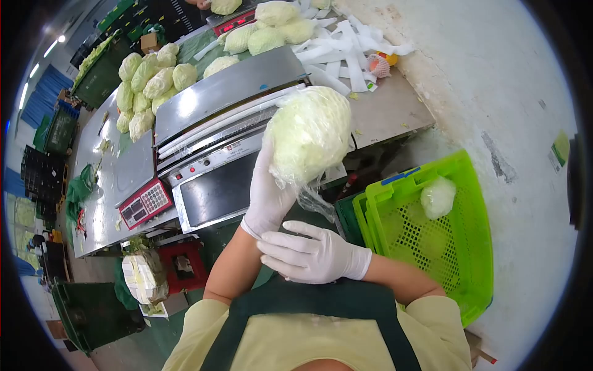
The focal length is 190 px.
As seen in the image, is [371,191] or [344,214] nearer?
[371,191]

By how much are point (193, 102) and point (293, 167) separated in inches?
16.87

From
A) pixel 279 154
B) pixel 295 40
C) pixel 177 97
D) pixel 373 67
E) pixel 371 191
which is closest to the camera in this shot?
pixel 279 154

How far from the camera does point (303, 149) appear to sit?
0.828ft

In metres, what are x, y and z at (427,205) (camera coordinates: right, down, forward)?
(0.446, 0.079, 0.517)

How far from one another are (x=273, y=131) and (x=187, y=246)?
4.926ft

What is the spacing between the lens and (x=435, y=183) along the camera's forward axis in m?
0.493

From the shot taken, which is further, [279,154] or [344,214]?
[344,214]

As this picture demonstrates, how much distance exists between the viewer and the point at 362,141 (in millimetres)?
568

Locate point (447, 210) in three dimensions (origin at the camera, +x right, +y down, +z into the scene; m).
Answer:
(0.531, 0.099, 0.492)

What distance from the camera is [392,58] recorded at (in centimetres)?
55.3

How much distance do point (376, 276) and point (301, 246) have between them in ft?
0.504

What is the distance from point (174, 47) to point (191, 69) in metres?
0.505

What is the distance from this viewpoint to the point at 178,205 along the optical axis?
1.597ft

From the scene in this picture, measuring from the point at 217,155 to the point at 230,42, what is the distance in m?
0.656

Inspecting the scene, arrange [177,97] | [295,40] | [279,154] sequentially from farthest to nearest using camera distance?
[295,40]
[177,97]
[279,154]

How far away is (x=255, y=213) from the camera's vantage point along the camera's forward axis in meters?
0.286

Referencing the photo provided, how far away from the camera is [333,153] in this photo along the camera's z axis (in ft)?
0.815

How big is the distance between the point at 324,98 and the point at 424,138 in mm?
687

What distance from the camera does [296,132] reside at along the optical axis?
0.253 metres

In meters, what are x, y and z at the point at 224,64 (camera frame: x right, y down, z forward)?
(-0.285, -0.487, 0.641)

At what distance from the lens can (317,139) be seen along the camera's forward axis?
0.239 metres

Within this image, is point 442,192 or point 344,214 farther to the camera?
point 344,214
